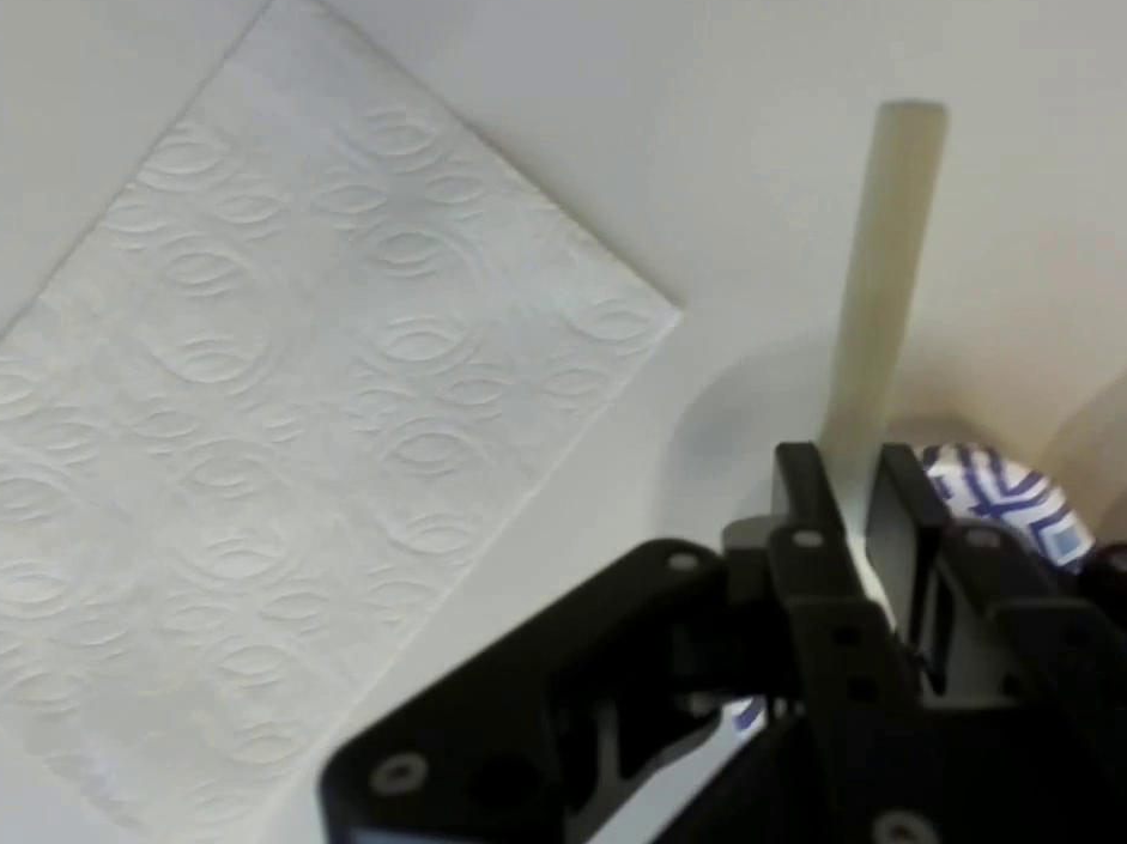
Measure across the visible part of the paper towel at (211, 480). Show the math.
True span: about 27.8 cm
Opposite edges: (6, 732), (485, 147)
Apparent span = sqrt((485 - 6)^2 + (732 - 147)^2) = 756 px
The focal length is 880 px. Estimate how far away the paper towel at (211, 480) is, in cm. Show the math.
Distance = focal length * true span / apparent span = 880 * 27.8 / 756 = 32.4 cm
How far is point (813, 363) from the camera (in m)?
0.34
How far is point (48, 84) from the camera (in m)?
0.30
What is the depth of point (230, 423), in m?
0.32
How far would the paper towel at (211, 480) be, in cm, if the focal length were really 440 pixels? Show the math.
Distance = focal length * true span / apparent span = 440 * 27.8 / 756 = 16.2 cm
